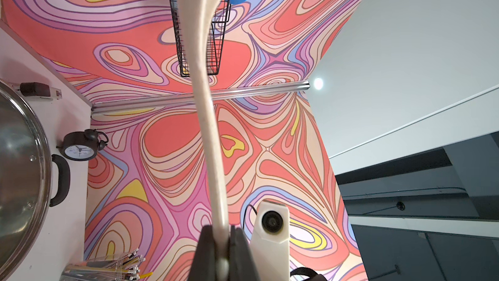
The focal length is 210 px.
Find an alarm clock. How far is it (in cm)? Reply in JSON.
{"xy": [83, 143], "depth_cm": 58.3}
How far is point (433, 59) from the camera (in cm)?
129.6
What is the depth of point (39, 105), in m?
0.526
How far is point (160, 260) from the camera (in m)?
0.701
